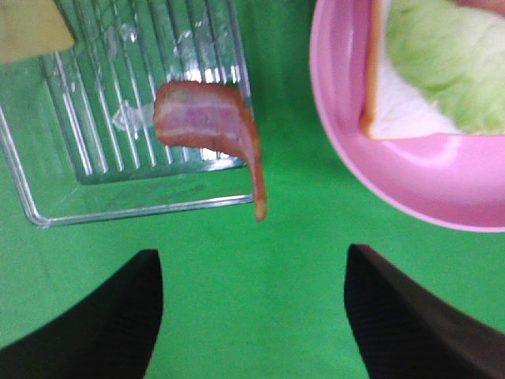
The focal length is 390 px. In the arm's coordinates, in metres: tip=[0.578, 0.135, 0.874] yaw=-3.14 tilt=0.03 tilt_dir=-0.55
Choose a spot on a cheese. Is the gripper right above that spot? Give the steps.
Cheese: pixel (34, 29)
Spot straight below the gripper: (252, 175)
Gap right in the picture ≈ -0.121 m
Gap up in the picture ≈ 0.068 m
Picture right, in the arm's axes = (cos(yaw), sin(yaw)) = (cos(-3.14), sin(-3.14)) = (-1.000, -0.002)
Picture up, in the arm's axes = (-sin(yaw), cos(yaw)) = (0.002, -1.000)
Move = gap right × picture right + gap up × picture up = -0.121 × (-1.000, -0.002) + 0.068 × (0.002, -1.000) = (0.121, -0.068) m
New position = tip + move = (0.578, 0.135) + (0.121, -0.068) = (0.699, 0.067) m
Length of the move = √(0.121² + (-0.068)²) = 0.139 m
Lined up (within 0.02 m)? 0.139 ≥ 0.02, so no
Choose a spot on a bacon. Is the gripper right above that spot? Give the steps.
Bacon: pixel (197, 114)
Spot straight below the gripper: (252, 175)
Gap right in the picture ≈ -0.035 m
Gap up in the picture ≈ 0.022 m
Picture right, in the arm's axes = (cos(yaw), sin(yaw)) = (cos(-3.14), sin(-3.14)) = (-1.000, -0.002)
Picture up, in the arm's axes = (-sin(yaw), cos(yaw)) = (0.002, -1.000)
Move = gap right × picture right + gap up × picture up = -0.035 × (-1.000, -0.002) + 0.022 × (0.002, -1.000) = (0.035, -0.022) m
New position = tip + move = (0.578, 0.135) + (0.035, -0.022) = (0.613, 0.113) m
Length of the move = √(0.035² + (-0.022)²) = 0.041 m
Lined up (within 0.02 m)? 0.041 ≥ 0.02, so no
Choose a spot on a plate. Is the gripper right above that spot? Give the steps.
Plate: pixel (444, 179)
Spot straight below the gripper: (252, 175)
Gap right in the picture ≈ 0.120 m
Gap up in the picture ≈ -0.013 m
Picture right, in the arm's axes = (cos(yaw), sin(yaw)) = (cos(-3.14), sin(-3.14)) = (-1.000, -0.002)
Picture up, in the arm's axes = (-sin(yaw), cos(yaw)) = (0.002, -1.000)
Move = gap right × picture right + gap up × picture up = 0.120 × (-1.000, -0.002) + (-0.013) × (0.002, -1.000) = (-0.120, 0.013) m
New position = tip + move = (0.578, 0.135) + (-0.120, 0.013) = (0.458, 0.148) m
Length of the move = √((-0.120)² + 0.013²) = 0.121 m
Lined up (within 0.02 m)? 0.121 ≥ 0.02, so no
